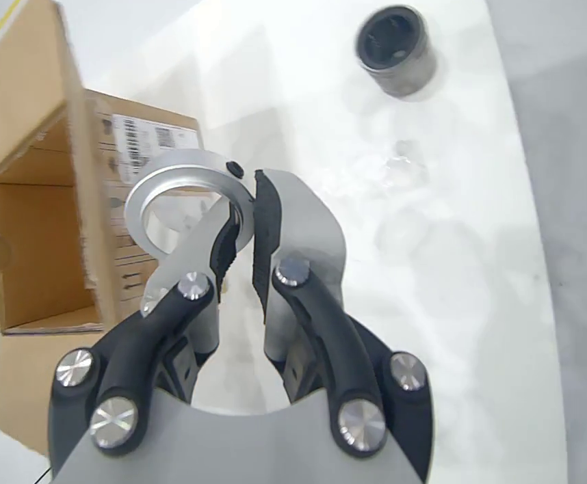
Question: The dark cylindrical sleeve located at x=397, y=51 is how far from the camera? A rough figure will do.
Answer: 241 mm

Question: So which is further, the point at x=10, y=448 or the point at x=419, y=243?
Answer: the point at x=10, y=448

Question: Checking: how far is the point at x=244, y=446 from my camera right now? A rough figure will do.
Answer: 61 mm

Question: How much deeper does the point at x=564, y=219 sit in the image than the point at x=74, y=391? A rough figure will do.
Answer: 656 mm

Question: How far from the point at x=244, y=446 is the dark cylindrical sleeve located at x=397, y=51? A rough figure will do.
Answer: 271 mm

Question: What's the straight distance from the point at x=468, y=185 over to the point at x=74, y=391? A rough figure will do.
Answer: 302 mm

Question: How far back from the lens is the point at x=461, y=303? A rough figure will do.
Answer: 301 mm

